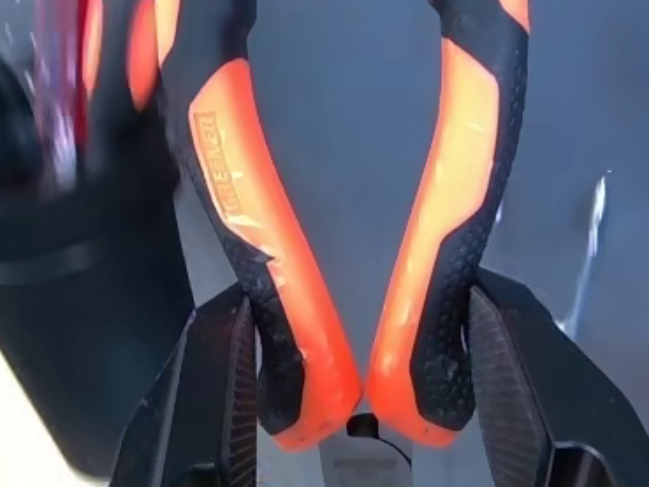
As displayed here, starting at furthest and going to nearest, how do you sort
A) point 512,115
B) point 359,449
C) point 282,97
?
point 282,97
point 359,449
point 512,115

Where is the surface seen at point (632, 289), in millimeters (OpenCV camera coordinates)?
(85, 13, 192)

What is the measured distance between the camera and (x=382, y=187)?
0.765ft

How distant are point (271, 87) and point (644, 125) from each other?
0.125 meters

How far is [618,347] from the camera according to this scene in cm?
20.6

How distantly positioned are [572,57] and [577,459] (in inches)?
4.58

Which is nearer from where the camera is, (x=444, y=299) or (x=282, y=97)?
(x=444, y=299)

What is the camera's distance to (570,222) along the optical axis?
0.193 m

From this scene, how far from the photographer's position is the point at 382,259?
25.3cm

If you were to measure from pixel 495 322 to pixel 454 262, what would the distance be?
1.1 cm

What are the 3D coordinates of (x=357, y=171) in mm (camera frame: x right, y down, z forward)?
(11, -24, 237)

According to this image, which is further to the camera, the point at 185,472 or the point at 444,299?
the point at 444,299

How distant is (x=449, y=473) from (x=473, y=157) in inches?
8.95

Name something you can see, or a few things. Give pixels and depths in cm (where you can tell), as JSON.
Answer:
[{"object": "wire hook", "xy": [597, 215]}, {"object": "pliers", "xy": [449, 169], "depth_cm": 10.4}]

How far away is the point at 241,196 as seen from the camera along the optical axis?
0.348ft

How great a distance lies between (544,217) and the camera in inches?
7.78

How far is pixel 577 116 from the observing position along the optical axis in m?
0.176

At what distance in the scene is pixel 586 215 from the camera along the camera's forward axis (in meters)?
0.189
